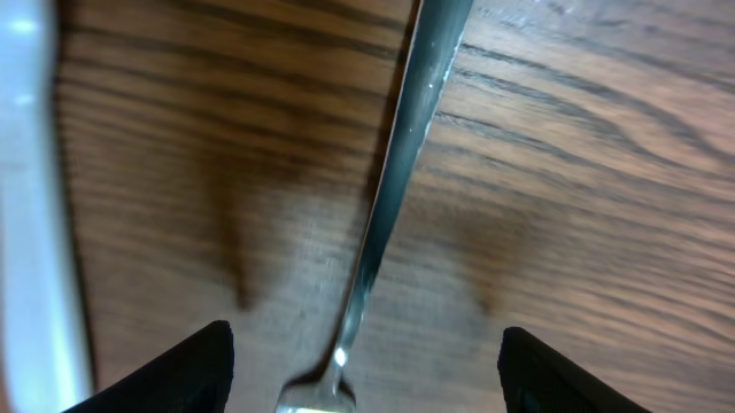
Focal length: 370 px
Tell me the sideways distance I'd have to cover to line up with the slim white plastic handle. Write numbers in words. nine centimetres left
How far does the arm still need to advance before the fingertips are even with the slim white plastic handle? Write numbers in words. one centimetre
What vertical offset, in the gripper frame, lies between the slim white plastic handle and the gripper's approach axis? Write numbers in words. one centimetre down
